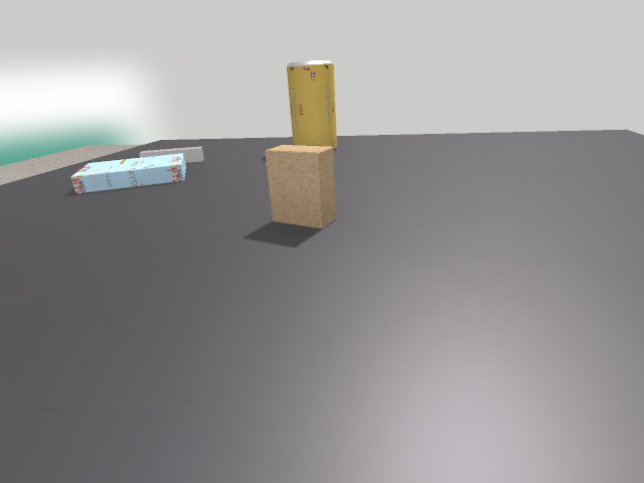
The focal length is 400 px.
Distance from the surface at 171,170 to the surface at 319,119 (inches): 8.5
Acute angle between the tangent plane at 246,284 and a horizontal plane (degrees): 0
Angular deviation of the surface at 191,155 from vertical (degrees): 0
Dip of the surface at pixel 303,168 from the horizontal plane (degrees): 90
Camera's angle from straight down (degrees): 67
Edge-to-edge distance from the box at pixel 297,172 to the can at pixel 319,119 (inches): 10.1
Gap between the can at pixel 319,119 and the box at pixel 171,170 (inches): 6.2
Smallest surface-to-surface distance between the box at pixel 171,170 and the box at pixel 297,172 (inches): 7.5
